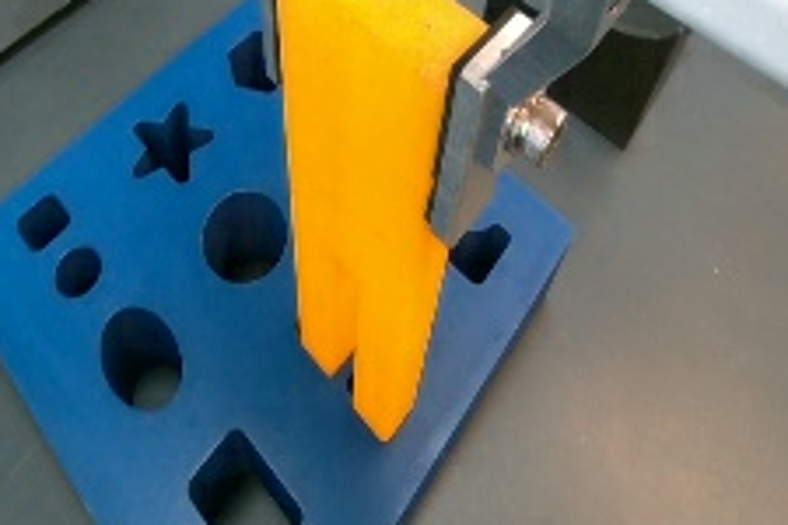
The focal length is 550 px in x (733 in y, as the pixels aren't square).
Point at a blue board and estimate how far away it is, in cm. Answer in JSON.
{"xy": [152, 253], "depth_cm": 27.2}
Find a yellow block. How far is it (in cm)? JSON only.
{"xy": [369, 50], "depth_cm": 12.5}
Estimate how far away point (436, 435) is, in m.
0.233
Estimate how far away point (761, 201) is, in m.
0.348
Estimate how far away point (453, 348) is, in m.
0.251
